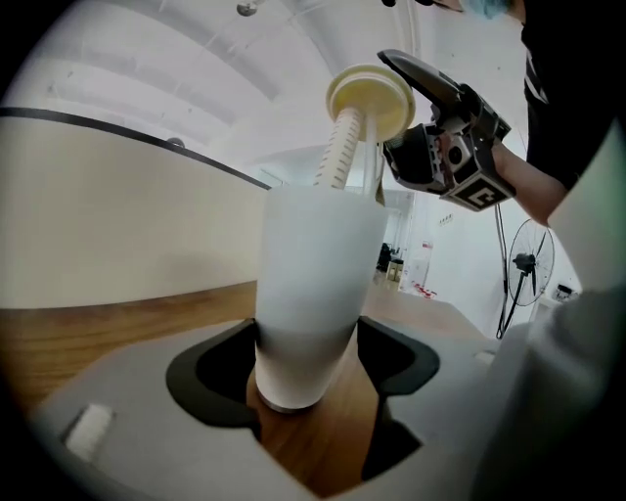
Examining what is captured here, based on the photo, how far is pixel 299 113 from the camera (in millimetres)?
2051

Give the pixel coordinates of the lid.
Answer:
(370, 99)

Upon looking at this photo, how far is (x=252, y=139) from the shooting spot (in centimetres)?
262.3

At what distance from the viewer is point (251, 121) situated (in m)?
2.66

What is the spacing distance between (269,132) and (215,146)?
2361 millimetres

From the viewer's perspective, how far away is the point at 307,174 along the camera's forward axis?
13.313 feet

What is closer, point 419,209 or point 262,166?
point 419,209

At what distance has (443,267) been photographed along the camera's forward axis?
1.48 m

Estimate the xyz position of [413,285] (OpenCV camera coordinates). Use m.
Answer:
(1.516, 0.548, 1.912)

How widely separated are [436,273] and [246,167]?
4.10 m

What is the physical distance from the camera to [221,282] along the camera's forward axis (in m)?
0.32

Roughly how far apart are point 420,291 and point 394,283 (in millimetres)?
2666

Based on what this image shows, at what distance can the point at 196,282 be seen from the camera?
25.9cm

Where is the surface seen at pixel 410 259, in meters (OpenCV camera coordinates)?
(1.819, 0.209, 2.417)

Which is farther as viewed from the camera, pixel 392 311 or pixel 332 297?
pixel 392 311

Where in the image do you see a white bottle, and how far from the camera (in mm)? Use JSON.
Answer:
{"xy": [312, 283], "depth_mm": 71}

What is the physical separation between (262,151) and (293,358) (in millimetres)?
3206

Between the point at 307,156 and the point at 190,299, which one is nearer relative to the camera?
the point at 190,299

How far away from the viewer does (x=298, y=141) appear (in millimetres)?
2045
